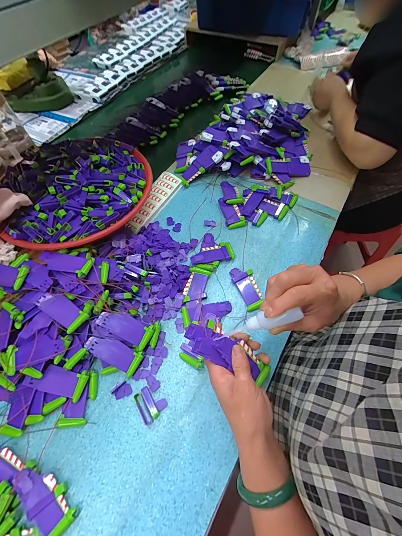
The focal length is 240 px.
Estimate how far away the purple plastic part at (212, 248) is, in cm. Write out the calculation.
Endpoints: (190, 257), (234, 257)
True size ~ 9.2 cm
Size in the image = 234 - 190 = 44 px
Depth = focal length * true size / size in the image = 240 * 9.2 / 44 = 50.2 cm
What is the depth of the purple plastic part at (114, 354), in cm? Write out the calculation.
Endpoints: (88, 339), (138, 367)
True size ~ 9.2 cm
Size in the image = sqrt((138 - 88)**2 + (367 - 339)**2) = 57 px
Depth = focal length * true size / size in the image = 240 * 9.2 / 57 = 38.7 cm
